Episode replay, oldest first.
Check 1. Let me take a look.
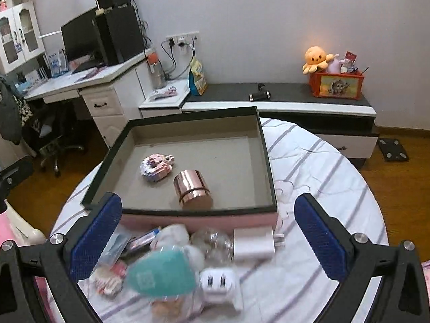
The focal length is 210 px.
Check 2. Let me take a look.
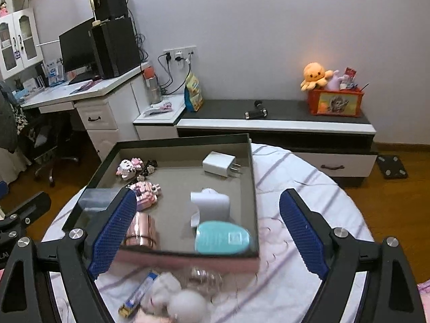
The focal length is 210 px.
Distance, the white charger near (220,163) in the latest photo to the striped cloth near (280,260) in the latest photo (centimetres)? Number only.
19.5
